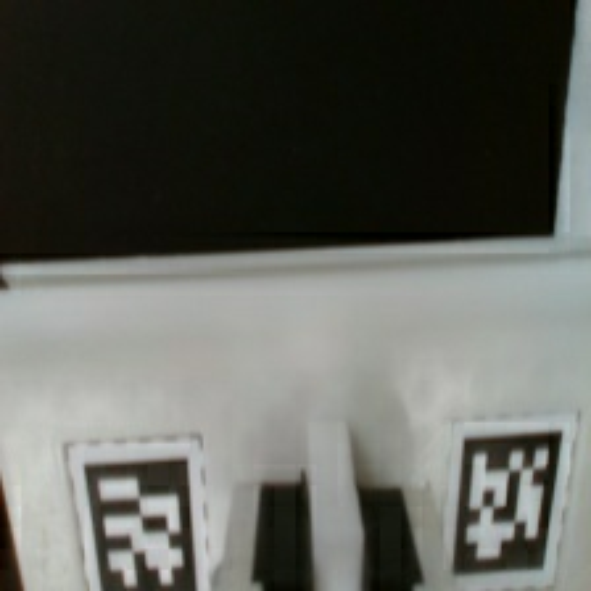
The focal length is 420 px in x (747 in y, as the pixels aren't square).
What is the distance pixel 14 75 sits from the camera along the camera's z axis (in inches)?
3.45

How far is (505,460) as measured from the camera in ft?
0.374

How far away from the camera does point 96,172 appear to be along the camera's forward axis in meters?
0.094

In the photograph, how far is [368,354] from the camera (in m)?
0.105

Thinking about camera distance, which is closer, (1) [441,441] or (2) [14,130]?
(2) [14,130]

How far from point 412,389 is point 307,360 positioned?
28 millimetres

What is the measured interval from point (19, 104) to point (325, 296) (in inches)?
2.80

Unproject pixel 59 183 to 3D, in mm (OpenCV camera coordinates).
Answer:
(-54, -13, 93)

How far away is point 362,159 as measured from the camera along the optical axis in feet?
0.324

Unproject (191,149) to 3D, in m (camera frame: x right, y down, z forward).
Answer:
(-0.025, -0.018, 0.095)

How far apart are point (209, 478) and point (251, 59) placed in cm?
6.1

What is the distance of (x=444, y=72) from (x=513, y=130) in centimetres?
2.0

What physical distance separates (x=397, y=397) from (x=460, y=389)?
17mm

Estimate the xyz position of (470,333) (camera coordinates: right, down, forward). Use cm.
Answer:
(4.3, 0.6, 10.6)

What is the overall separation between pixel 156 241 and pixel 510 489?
0.101 meters

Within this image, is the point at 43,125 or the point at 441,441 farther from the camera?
the point at 441,441

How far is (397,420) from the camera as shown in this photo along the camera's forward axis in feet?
0.359

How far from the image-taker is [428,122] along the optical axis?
9.9cm

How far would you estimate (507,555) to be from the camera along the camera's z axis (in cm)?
12.0

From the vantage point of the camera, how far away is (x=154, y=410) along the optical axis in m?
0.105
